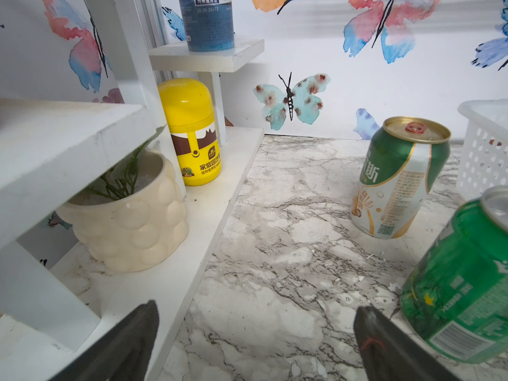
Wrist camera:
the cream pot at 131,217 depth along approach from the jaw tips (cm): 8.3
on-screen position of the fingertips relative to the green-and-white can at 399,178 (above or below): below
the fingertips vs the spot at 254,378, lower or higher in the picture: higher
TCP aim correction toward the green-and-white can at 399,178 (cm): right 13.1, then up 1.2
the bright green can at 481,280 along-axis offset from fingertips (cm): 2.5
